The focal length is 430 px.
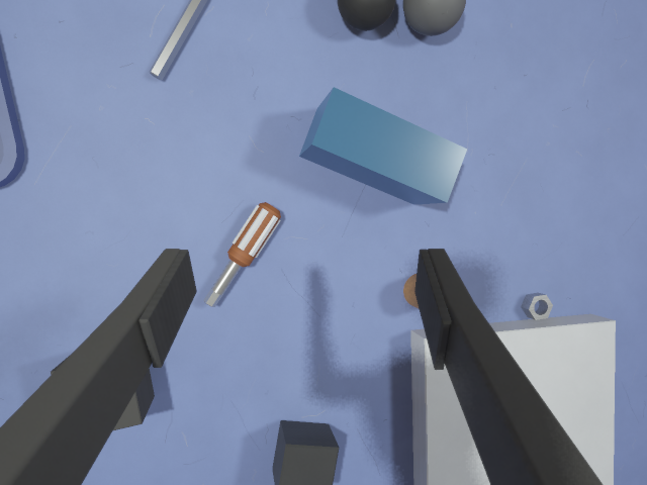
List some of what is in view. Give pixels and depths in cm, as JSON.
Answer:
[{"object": "screwdriver", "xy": [246, 248], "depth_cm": 29.0}, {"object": "box", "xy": [555, 370], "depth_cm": 33.5}, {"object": "ball", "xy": [433, 15], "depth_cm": 29.0}, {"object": "block", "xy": [382, 150], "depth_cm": 26.9}, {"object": "nut", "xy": [542, 308], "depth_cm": 35.4}]

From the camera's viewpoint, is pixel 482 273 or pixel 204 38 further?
pixel 482 273

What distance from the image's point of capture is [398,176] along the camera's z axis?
272 millimetres

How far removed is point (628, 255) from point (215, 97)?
0.361 m

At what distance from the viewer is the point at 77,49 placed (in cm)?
27.9

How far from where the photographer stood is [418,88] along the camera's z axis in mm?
326

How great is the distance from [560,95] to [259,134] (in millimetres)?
245

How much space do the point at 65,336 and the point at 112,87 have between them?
0.167 meters

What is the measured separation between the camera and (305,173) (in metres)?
0.313

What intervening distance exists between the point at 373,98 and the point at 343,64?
0.033 metres

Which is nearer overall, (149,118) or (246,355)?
(149,118)

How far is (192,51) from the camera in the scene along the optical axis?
293 mm

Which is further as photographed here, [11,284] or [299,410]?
[299,410]

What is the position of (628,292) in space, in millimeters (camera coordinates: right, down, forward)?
(264, 43, 376)

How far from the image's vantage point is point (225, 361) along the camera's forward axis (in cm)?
31.0

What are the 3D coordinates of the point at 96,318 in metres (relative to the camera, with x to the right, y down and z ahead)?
(-0.152, 0.051, 0.291)

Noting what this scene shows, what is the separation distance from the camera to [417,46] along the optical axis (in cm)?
32.4

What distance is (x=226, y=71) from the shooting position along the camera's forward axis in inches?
11.74
